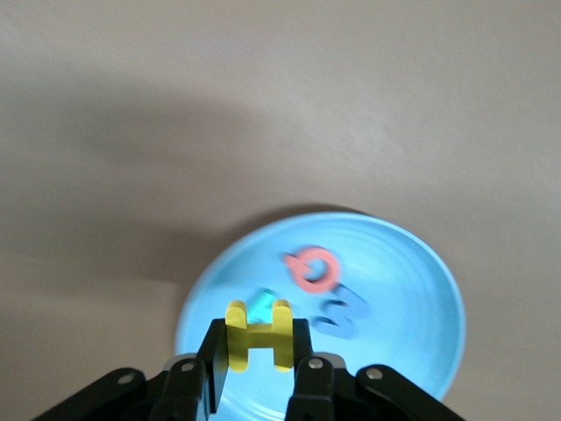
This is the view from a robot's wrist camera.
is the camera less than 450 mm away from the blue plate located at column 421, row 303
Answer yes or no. Yes.
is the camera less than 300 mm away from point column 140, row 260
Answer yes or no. Yes.
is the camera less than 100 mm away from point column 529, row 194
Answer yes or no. No.
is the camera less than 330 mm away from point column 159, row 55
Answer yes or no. Yes.
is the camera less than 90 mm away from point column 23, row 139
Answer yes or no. No.
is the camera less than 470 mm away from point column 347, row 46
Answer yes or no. Yes.
